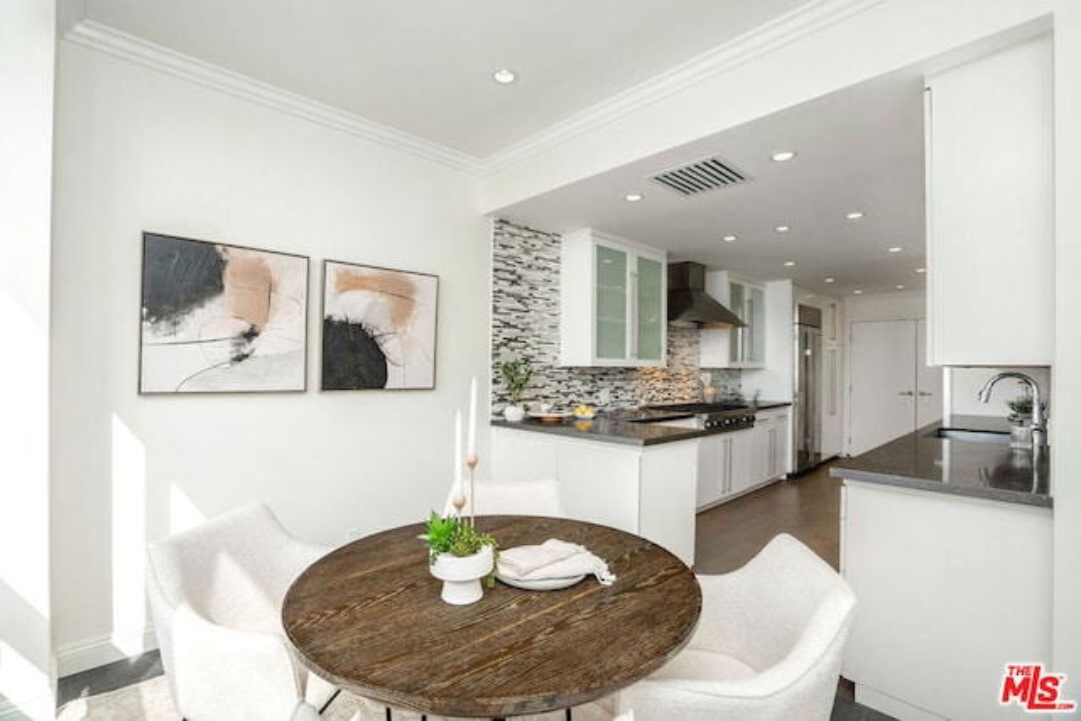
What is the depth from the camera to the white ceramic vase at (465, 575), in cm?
121.2
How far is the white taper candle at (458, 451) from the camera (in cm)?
115.9
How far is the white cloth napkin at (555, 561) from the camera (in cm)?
139.6
